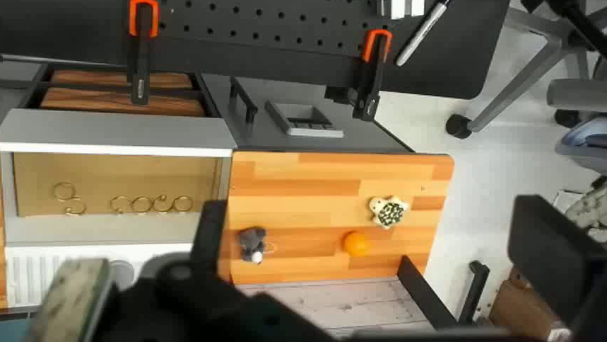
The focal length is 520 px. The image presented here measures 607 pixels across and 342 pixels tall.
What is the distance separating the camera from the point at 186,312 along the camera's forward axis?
0.335 feet

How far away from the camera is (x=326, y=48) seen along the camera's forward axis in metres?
0.62

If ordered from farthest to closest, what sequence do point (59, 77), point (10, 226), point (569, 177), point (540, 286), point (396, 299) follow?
1. point (569, 177)
2. point (59, 77)
3. point (396, 299)
4. point (10, 226)
5. point (540, 286)

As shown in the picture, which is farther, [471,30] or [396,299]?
[396,299]

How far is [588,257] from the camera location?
0.13m

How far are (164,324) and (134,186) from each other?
0.78 metres

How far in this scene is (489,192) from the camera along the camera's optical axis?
1.90m

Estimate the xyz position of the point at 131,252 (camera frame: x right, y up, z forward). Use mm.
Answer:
(-282, -133, 842)

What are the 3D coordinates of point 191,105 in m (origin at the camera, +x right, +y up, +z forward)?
(-0.230, 0.136, 1.057)

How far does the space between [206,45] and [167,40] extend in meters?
0.04

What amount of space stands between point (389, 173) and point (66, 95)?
0.64 m

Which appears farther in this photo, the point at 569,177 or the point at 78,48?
the point at 569,177

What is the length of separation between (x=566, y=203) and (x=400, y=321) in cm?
135.5

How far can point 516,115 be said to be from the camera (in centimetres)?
179.2

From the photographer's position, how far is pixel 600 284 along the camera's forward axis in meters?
0.11

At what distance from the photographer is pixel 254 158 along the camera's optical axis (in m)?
0.81

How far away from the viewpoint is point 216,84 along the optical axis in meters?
1.18

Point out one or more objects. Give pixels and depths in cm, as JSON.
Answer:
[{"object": "toy turtle", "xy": [388, 211], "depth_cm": 92.4}, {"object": "sink", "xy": [87, 231], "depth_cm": 84.6}, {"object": "upright board", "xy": [328, 303], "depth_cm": 93.8}, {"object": "table", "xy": [293, 209], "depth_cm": 86.8}, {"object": "grey toy", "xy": [251, 244], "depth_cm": 85.7}, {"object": "orange ball", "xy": [357, 244], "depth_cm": 92.4}]
